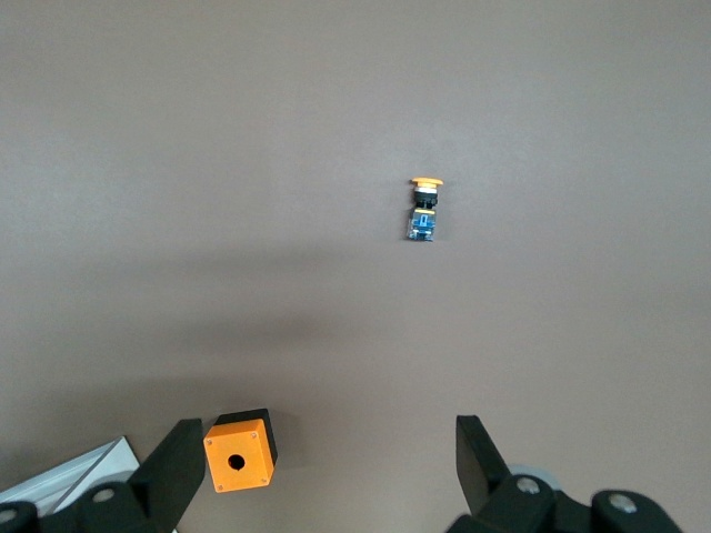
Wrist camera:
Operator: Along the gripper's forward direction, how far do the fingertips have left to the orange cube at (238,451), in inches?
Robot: Something like 14.2 inches.
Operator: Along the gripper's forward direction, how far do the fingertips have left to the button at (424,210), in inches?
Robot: Something like 14.9 inches.
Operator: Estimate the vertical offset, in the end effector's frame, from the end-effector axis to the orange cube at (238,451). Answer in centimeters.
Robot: The TCP, moving up or down in the gripper frame to center on the orange cube at (238,451), needs to go 21.7 centimeters down.
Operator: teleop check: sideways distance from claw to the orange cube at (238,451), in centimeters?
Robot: Best guess: 13.9 centimeters to the left.
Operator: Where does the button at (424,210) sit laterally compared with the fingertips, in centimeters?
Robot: 9.7 centimeters to the right to line up with the button at (424,210).
